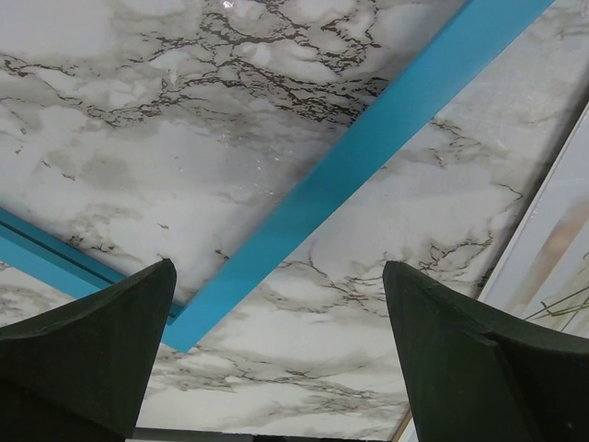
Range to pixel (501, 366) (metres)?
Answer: Around 0.066 metres
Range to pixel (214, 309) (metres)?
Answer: Around 0.206 metres
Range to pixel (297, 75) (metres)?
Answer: Around 0.147 metres
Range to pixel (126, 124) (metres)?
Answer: Around 0.168 metres
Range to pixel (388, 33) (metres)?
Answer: Around 0.135 metres
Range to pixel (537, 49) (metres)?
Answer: Around 0.133 metres
